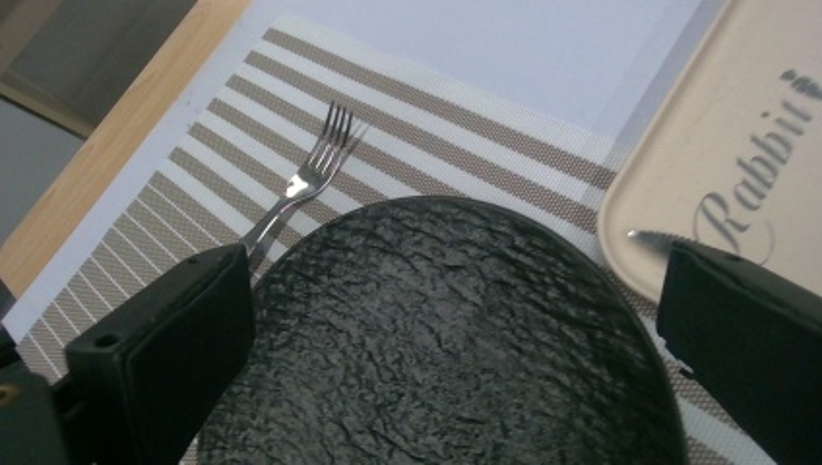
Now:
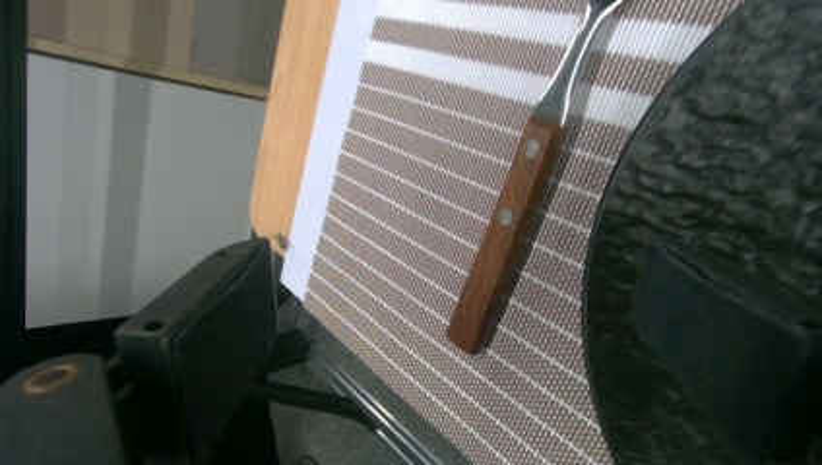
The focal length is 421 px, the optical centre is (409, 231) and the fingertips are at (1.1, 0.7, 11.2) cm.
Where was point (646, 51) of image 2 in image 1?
[302, 230]
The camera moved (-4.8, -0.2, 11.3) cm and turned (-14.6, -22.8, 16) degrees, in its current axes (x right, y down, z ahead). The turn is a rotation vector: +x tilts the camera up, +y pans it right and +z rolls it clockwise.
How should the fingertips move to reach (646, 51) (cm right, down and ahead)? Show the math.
Match in image 1: (302, 230)
Lens distortion: small
Without the rotation = (302, 230) rotated by (14.6, 22.8, -16) degrees = (459, 128)
Disparity in x = 459 - 646 = -187 px
Pixels from centre = 459 - 409 = 50 px
Depth = (focal length × move right - pixels from centre × move ahead) / disparity = (421 × (-4.8) - 50 × 11.3) / (-187) = (-2020.8 - 565) / (-187) = -2585.8 / (-187) = 13.8 cm
Right of the camera ≈ 7.9 cm
Down from the camera ≈ -6.0 cm
From the fingertips = (right, down, depth) - fingertips = (7.9, -6.0, 13.8) - (1.1, 0.7, 11.2) = (6.8, -6.7, 2.6) cm
Between the fingers? no
